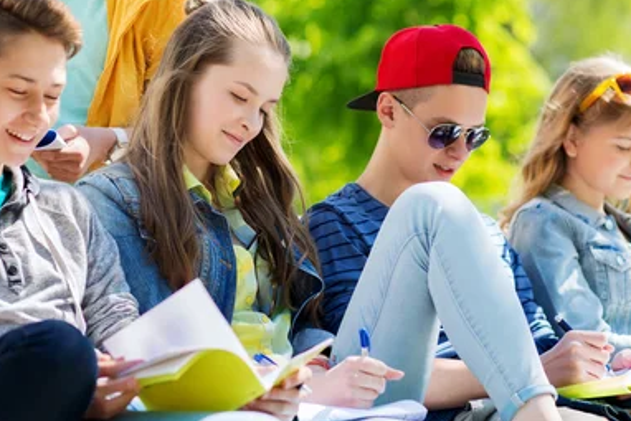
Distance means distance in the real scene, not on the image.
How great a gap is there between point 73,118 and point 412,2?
8119 millimetres

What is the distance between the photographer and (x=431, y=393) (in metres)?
3.43

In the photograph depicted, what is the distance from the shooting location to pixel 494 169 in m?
11.7

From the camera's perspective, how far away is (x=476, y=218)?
3127 millimetres

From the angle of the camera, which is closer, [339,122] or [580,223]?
[580,223]

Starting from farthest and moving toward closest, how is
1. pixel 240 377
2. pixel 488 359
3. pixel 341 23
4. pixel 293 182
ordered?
1. pixel 341 23
2. pixel 293 182
3. pixel 488 359
4. pixel 240 377

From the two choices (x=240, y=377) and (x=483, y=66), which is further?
(x=483, y=66)

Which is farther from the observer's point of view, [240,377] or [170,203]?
[170,203]

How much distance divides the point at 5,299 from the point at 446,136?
1.67m

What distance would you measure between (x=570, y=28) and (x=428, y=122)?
24.3 metres

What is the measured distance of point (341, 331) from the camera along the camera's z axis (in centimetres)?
336

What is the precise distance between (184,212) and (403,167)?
0.95 m

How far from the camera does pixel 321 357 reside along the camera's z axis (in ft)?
10.9

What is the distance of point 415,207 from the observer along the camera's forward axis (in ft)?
10.4

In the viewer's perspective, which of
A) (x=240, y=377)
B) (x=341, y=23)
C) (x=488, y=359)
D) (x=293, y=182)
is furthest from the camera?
(x=341, y=23)

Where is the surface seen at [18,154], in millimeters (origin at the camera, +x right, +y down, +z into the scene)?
(-663, -125, 2770)

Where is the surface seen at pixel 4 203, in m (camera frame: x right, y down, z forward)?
(-0.71, -0.01, 2.81)

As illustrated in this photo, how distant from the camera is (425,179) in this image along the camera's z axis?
13.0 feet

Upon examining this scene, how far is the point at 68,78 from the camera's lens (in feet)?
12.4

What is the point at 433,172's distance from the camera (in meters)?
3.95

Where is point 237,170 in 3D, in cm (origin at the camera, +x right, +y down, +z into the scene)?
(-23, -11, 358)

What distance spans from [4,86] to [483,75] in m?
1.79

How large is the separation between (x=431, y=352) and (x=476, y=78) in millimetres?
1099
